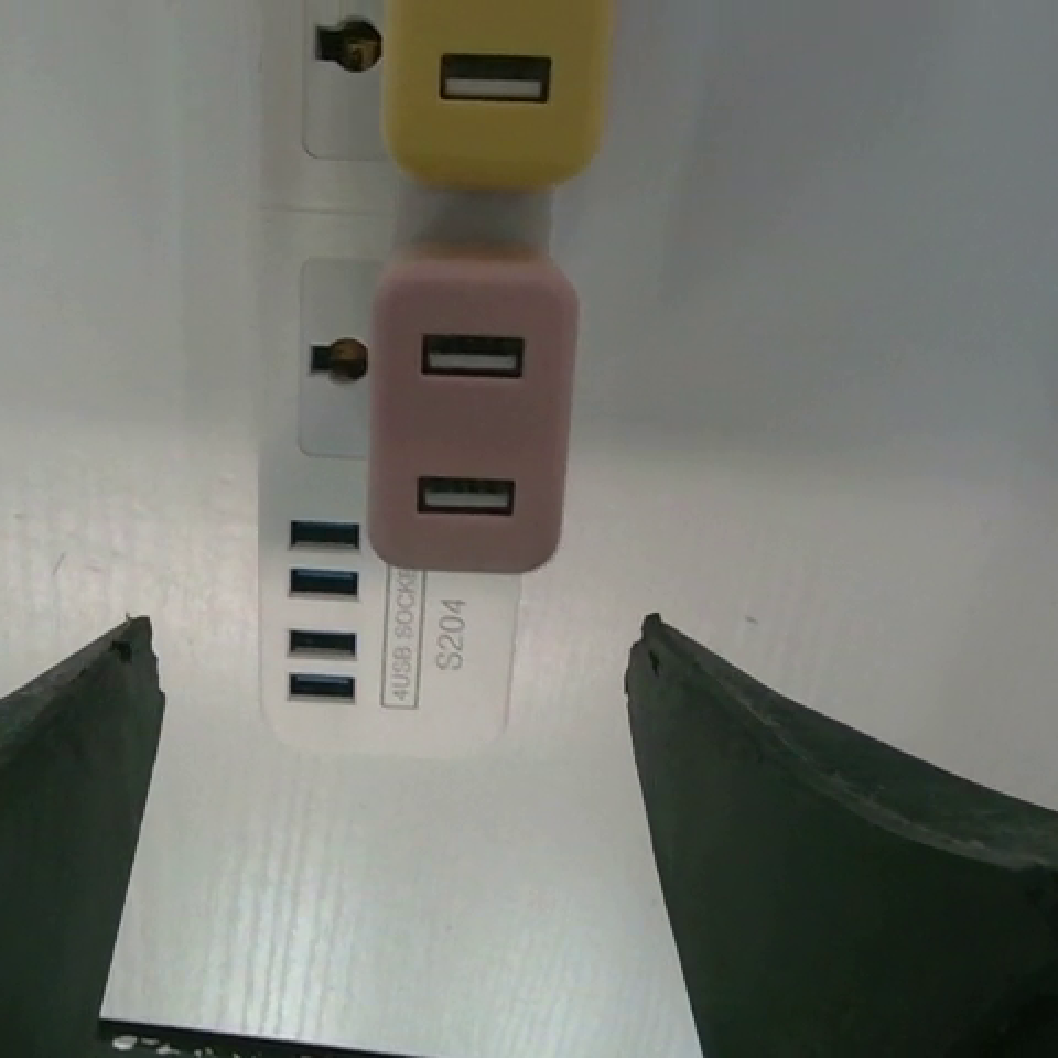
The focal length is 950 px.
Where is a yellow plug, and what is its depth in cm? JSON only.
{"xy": [497, 65], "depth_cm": 10.7}
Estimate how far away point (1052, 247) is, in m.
0.181
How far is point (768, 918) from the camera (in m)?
0.094
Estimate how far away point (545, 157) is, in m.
0.110
